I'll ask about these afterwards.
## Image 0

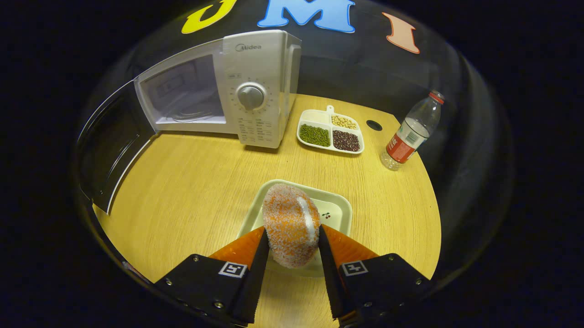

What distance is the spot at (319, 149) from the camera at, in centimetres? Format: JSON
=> {"value_cm": 30}
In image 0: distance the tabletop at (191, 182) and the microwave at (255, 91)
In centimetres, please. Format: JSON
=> {"value_cm": 21}
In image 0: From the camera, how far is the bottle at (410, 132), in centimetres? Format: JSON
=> {"value_cm": 19}
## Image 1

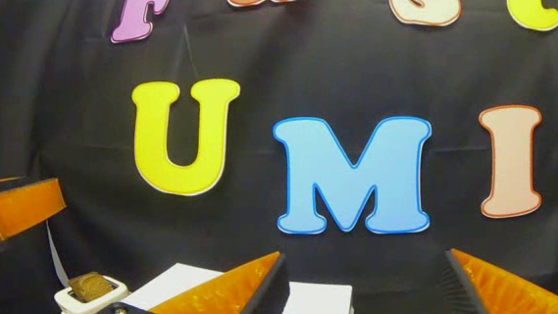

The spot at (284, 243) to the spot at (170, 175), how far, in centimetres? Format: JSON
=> {"value_cm": 34}
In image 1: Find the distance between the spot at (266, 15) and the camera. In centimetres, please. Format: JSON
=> {"value_cm": 70}
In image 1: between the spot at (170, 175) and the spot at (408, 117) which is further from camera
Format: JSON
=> {"value": "spot at (170, 175)"}
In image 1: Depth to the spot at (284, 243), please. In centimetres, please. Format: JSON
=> {"value_cm": 70}
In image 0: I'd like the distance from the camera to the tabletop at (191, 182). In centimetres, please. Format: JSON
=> {"value_cm": 23}
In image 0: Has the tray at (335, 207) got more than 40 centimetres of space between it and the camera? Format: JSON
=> {"value": false}
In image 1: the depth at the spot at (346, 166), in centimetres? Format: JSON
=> {"value_cm": 66}
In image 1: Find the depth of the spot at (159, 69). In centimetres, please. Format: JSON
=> {"value_cm": 77}
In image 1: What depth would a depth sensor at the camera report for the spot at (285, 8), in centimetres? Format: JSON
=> {"value_cm": 69}
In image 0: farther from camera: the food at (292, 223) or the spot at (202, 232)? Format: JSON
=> {"value": "spot at (202, 232)"}
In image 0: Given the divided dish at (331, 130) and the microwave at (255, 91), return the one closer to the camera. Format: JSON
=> {"value": "microwave"}
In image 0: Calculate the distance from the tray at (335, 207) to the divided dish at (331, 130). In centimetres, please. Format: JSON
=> {"value_cm": 20}
